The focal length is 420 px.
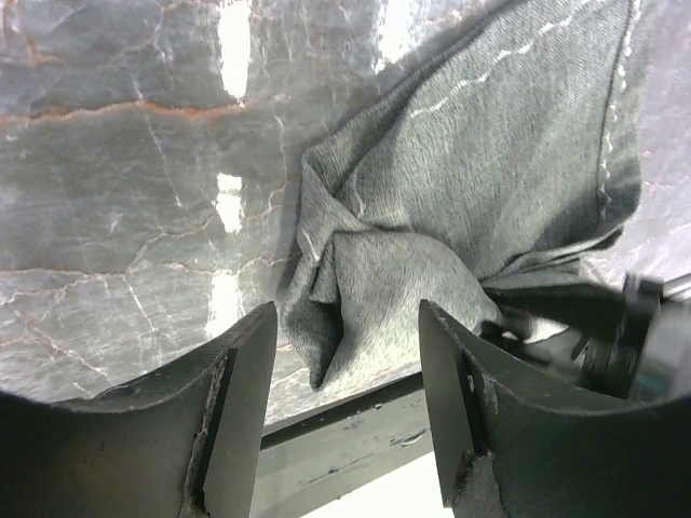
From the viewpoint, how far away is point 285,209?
0.167 m

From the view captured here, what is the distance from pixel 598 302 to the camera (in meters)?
0.174

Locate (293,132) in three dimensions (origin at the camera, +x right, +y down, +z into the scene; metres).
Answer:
(-0.021, -0.046, 0.150)

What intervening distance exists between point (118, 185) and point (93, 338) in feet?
0.207

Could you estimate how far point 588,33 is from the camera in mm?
198

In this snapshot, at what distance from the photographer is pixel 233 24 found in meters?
0.121

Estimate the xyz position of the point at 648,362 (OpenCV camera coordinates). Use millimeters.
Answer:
(109, 38, 154)

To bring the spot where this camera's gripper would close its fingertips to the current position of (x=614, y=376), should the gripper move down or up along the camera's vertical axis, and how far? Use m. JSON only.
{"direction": "down", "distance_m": 0.030}

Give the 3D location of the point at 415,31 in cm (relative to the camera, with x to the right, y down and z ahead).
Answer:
(2.3, -8.3, 15.2)

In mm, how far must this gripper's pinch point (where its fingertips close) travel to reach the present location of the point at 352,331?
36

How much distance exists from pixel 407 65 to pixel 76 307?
0.148 metres

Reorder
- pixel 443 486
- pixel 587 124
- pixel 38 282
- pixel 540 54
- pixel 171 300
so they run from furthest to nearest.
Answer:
pixel 587 124
pixel 540 54
pixel 171 300
pixel 38 282
pixel 443 486

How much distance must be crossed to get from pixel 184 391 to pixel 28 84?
9.1 cm

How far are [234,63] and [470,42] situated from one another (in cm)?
9.5

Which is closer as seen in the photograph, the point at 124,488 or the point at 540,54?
the point at 124,488

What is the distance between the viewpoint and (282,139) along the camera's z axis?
150 millimetres

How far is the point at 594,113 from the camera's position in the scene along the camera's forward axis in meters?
0.235

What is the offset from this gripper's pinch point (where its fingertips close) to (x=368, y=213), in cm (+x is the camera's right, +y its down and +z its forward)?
(0.9, -3.9, 3.0)

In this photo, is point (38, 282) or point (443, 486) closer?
point (443, 486)

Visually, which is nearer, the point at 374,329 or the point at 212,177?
the point at 212,177

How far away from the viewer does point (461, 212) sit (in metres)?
0.221

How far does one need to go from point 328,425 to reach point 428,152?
0.193 metres

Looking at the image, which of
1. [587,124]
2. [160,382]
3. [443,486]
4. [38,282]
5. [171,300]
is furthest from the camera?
[587,124]

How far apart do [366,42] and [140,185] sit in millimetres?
89

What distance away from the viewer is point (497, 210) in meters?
0.237

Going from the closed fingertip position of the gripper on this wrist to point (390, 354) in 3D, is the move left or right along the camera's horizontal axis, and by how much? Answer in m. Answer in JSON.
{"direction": "right", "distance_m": 0.019}

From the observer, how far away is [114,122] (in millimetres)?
120
